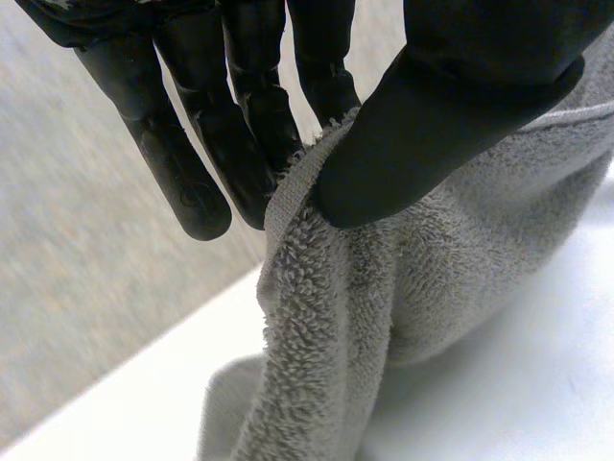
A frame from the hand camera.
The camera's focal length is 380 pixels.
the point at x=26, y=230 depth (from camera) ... 562mm
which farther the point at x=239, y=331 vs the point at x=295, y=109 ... the point at x=295, y=109
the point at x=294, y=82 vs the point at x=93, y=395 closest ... the point at x=93, y=395
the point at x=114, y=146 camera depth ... 606mm
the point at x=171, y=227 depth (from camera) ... 658mm
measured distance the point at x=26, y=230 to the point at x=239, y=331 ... 355mm
